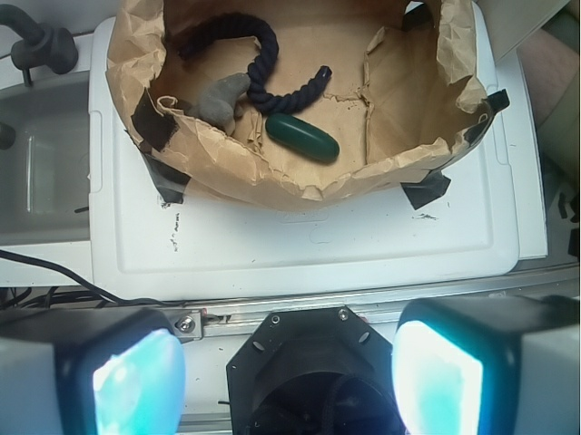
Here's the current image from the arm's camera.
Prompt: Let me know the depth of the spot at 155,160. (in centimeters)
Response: It's roughly 19.1 cm from the lens.

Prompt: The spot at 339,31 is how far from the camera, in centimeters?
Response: About 28.6 cm.

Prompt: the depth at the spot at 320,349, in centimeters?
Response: I'd say 23.4 cm.

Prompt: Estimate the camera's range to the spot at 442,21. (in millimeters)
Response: 174 mm from the camera.

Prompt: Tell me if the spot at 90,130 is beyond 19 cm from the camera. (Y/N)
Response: Y

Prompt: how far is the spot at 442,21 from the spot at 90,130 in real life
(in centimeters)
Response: Straight line: 31.6 cm.

